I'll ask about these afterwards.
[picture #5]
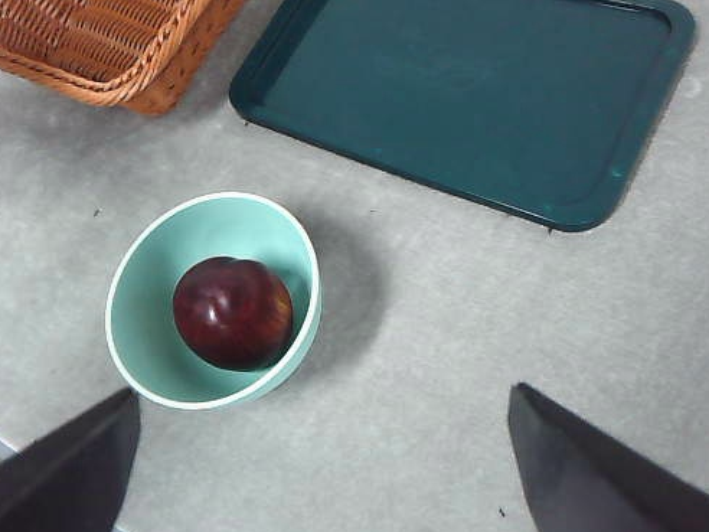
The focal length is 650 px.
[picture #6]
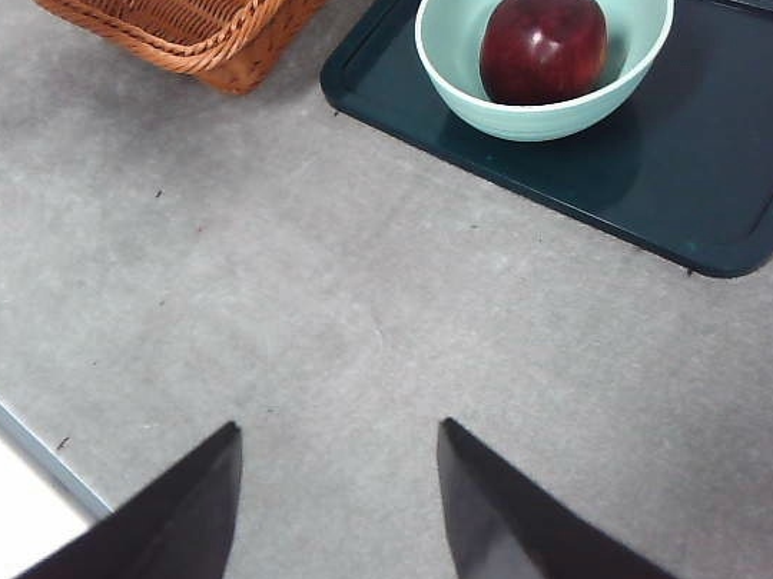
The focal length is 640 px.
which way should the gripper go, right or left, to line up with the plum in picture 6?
right
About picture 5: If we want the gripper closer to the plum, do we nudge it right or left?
left
